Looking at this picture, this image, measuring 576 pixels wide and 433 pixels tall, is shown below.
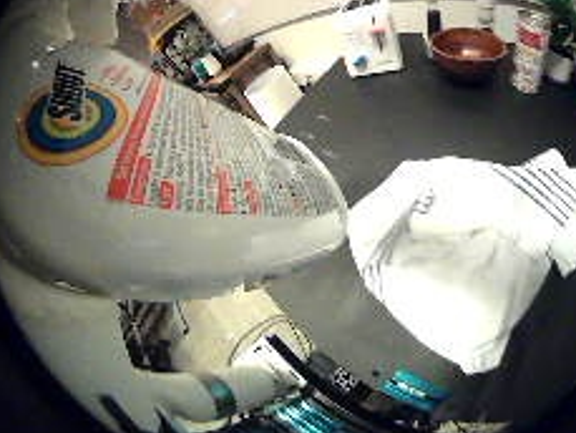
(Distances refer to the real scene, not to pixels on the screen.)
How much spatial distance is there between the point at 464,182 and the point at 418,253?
0.387 ft

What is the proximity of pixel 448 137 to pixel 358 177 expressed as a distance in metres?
0.192

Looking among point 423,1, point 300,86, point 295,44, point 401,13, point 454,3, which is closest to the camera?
point 454,3

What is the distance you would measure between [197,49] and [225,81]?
31.1 centimetres

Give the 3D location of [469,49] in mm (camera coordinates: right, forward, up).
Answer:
(450, 195, 373)

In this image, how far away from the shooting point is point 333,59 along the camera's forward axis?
2.537 feet

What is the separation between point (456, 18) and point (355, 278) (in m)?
0.822

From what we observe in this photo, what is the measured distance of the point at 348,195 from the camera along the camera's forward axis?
1.072 feet

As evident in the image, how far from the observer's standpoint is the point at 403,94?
12.58 inches

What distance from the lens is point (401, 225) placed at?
0.793 feet

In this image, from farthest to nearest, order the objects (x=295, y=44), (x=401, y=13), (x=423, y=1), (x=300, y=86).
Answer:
(x=300, y=86) > (x=295, y=44) > (x=401, y=13) > (x=423, y=1)

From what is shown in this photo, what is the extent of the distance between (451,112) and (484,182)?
19.6cm

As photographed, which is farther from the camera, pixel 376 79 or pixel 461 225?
pixel 376 79

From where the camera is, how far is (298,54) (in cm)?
88.8

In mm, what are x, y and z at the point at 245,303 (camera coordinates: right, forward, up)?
(-298, 1307, -607)

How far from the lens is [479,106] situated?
210 millimetres

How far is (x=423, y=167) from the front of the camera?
0.236 metres

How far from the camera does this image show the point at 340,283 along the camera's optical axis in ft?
0.948

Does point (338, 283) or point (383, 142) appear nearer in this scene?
point (338, 283)

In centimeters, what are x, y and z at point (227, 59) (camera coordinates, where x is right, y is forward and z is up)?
(-47.6, 98.7, 104.1)

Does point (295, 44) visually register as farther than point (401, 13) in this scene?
Yes

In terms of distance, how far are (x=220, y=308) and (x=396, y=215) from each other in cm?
150.6

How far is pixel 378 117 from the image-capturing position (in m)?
0.341
